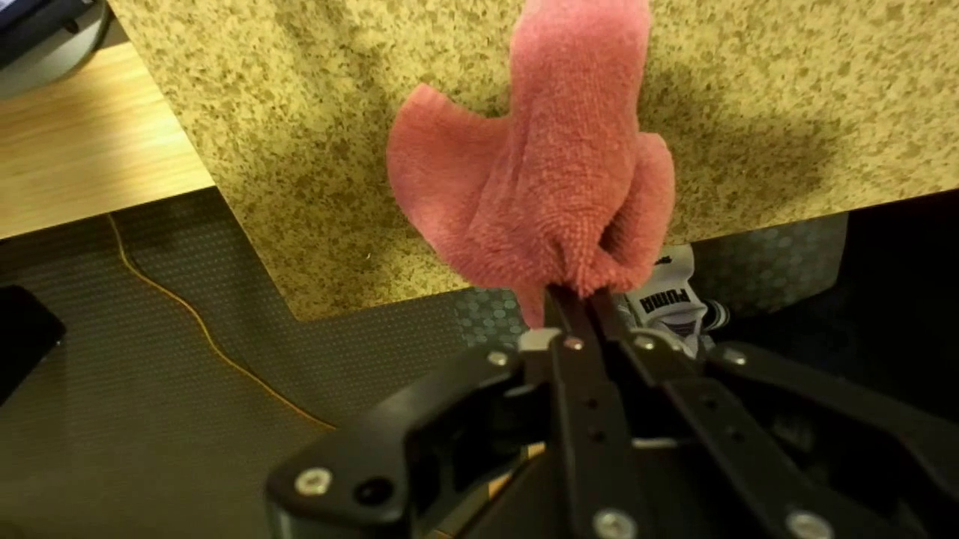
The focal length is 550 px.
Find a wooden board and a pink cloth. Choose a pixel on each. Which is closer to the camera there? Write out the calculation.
Wooden board: at (98, 156), depth: about 50.1 cm
Pink cloth: at (534, 189), depth: about 15.6 cm
Depths: 15.6 < 50.1
Answer: pink cloth
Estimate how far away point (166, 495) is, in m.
2.095
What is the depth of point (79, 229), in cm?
143.8
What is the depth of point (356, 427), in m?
0.098
